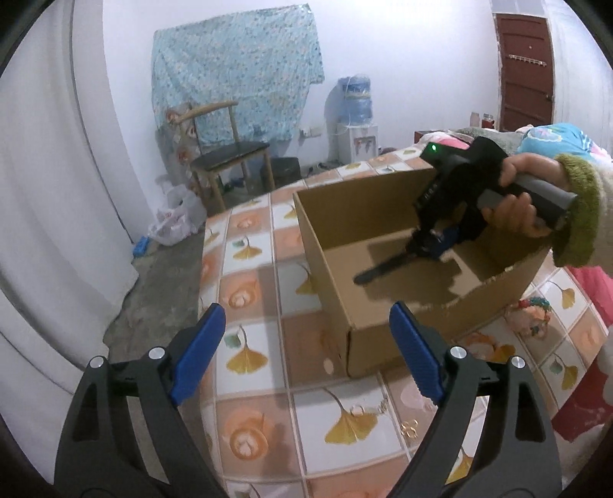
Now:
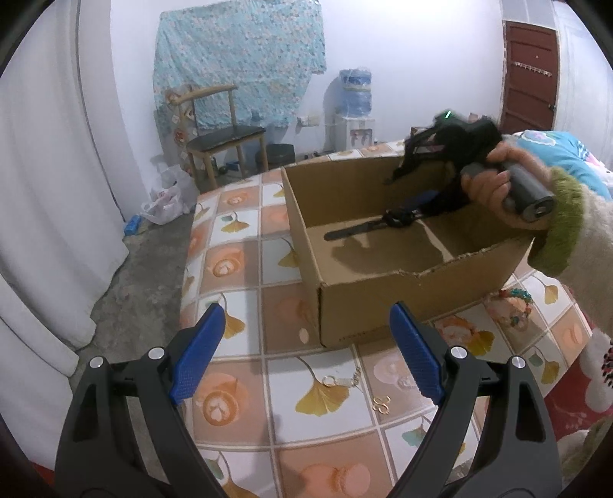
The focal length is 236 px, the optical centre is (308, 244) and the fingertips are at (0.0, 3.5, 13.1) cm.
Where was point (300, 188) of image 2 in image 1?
[313, 211]
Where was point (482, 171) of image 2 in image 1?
[501, 200]
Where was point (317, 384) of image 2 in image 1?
[345, 414]
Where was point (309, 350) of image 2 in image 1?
[334, 380]
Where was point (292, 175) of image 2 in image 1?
[304, 199]
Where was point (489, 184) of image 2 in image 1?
[515, 211]
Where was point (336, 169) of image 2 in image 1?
[348, 188]
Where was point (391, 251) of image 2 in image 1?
[415, 275]
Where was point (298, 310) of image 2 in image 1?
[321, 340]
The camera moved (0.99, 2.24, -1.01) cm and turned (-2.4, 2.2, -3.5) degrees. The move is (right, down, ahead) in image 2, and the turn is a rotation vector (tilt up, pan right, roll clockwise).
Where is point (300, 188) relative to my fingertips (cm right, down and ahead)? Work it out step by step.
Match in image 1: (313, 211)
Lens distortion: too large to triangulate
Estimated depth ≈ 33.5 cm
Right of the camera ≈ -1.1 cm
Down from the camera ≈ -8.2 cm
Offset = (right, down, depth) - fingertips = (-1.1, -8.2, 33.5) - (0.0, 3.5, 13.1) = (-1.1, -11.7, 20.4) cm
Between the fingers? no
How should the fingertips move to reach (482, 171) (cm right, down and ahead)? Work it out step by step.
Match in image 1: (501, 200)
Lens distortion: too large to triangulate
Estimated depth ≈ 18.1 cm
Right of the camera ≈ 17.5 cm
Down from the camera ≈ -7.3 cm
Offset = (right, down, depth) - fingertips = (17.5, -7.3, 18.1) - (0.0, 3.5, 13.1) = (17.5, -10.8, 5.0) cm
Between the fingers? no
